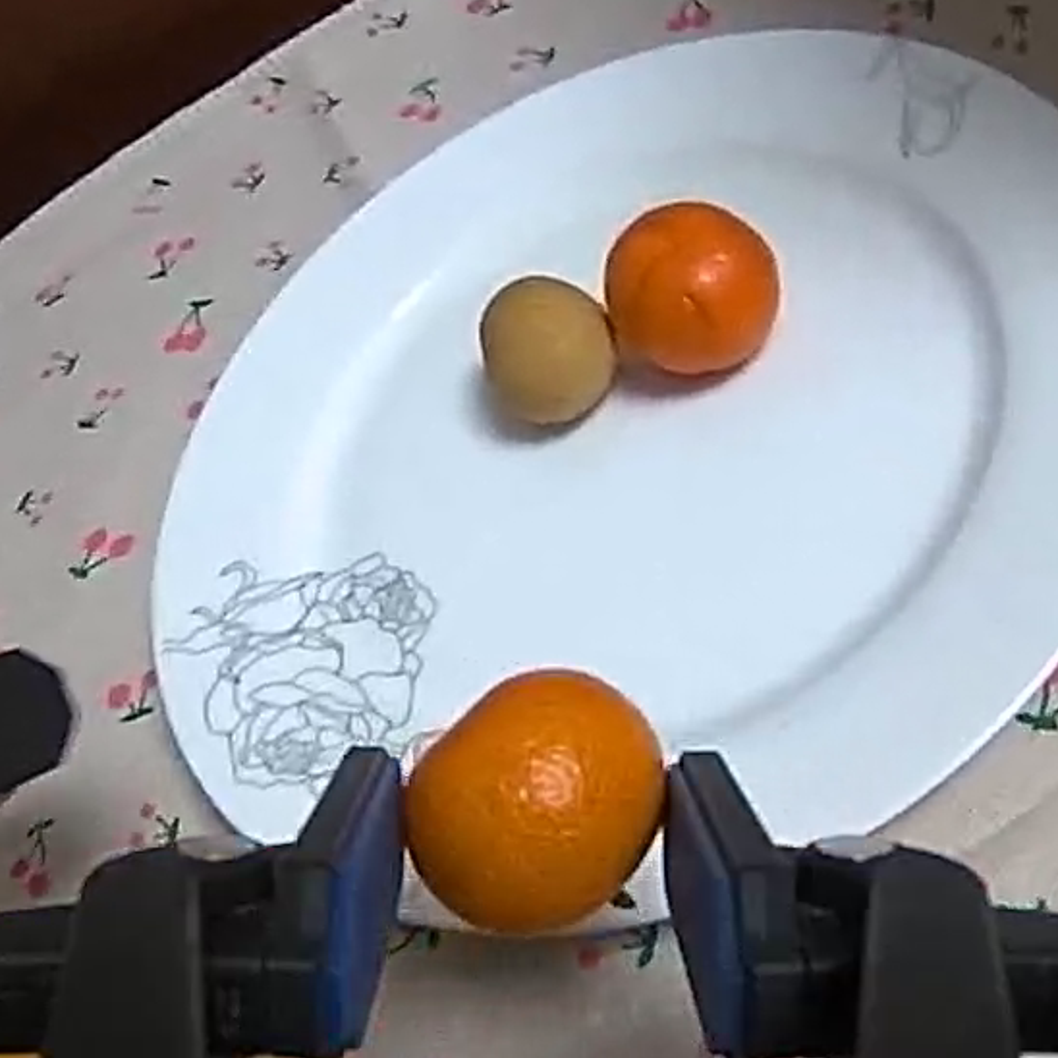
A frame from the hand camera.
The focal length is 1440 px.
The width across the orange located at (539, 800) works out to 3 centimetres.
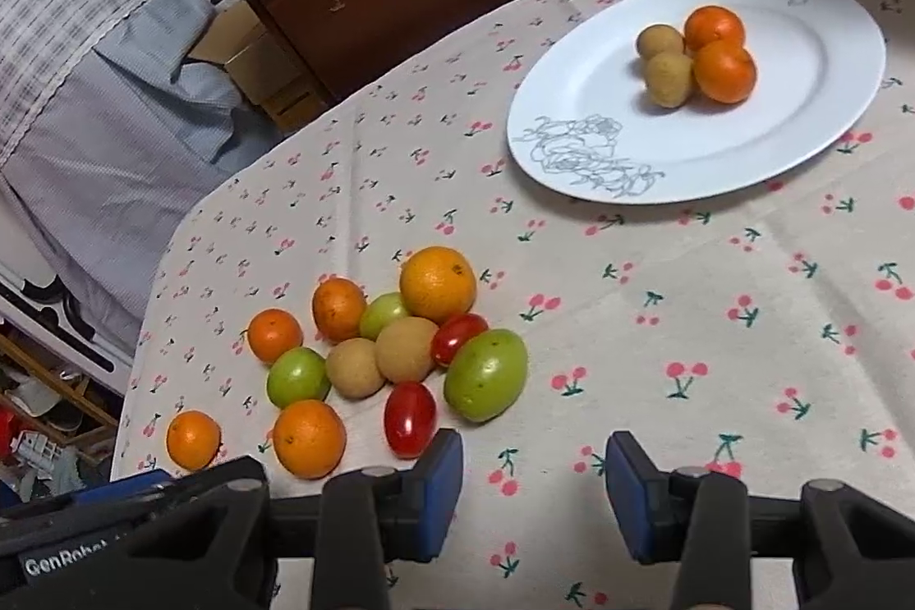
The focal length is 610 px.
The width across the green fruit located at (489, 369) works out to 4 centimetres.
